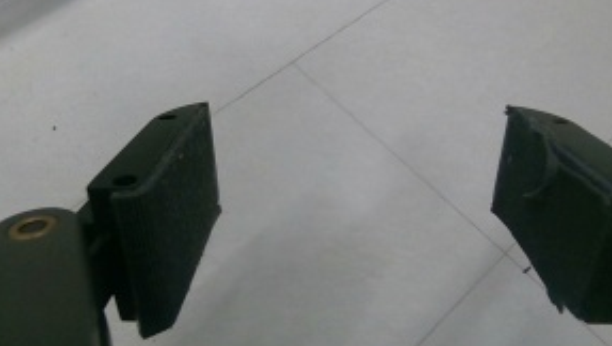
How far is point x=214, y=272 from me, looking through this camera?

The camera is 12.8 cm from point x=214, y=272.

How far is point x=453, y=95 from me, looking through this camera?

The camera is 15.5 cm from point x=453, y=95.

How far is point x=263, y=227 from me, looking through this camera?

The camera is 13.4 cm from point x=263, y=227.

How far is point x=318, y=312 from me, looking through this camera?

The camera is 12.2 cm from point x=318, y=312.

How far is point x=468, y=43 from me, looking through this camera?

The camera is 16.5 cm from point x=468, y=43.

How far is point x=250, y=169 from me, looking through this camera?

The camera is 14.3 cm from point x=250, y=169.

